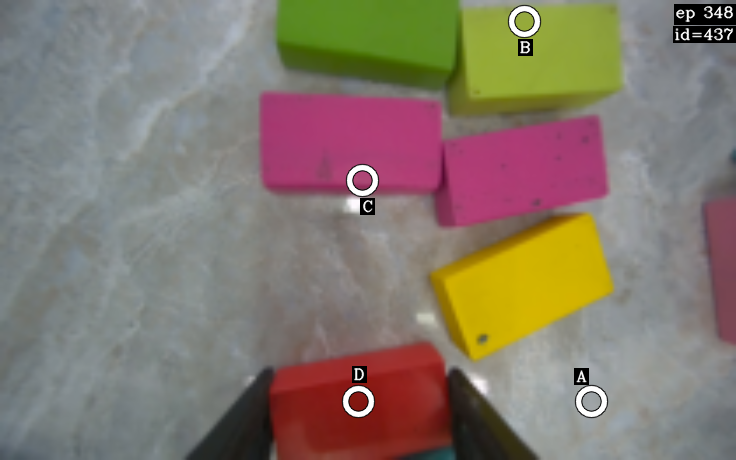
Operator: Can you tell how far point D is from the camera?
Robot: Point D sits 0.086 m from the camera.
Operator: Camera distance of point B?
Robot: The camera sees point B at a depth of 0.089 m.
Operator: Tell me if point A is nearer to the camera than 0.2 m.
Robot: yes
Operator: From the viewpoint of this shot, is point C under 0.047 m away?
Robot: no
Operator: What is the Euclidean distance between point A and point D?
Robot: Going straight from point A to point D covers 0.105 m.
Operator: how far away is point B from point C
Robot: The 3D distance between point C and point B comes to 0.077 m.
